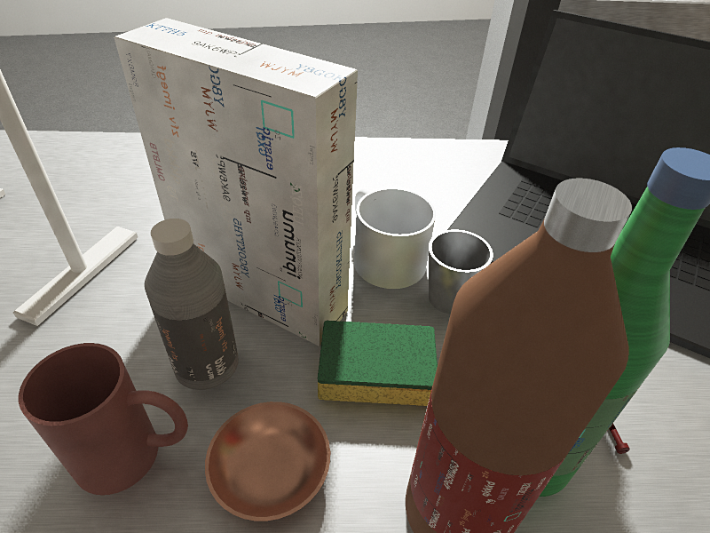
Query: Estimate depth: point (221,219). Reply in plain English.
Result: The z-distance from the camera to point (221,219) is 48.9 cm.
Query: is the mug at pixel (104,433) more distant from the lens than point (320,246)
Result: No
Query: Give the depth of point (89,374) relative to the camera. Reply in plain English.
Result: The image puts point (89,374) at a depth of 41.2 cm.
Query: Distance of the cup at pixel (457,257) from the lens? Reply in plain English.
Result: From the viewpoint of this photo, the cup at pixel (457,257) is 58.3 cm away.
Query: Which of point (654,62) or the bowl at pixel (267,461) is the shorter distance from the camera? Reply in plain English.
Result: Of point (654,62) and the bowl at pixel (267,461), the lower depth value goes to the bowl at pixel (267,461).
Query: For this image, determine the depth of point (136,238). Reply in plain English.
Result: The camera's distance to point (136,238) comes out to 64.5 cm.
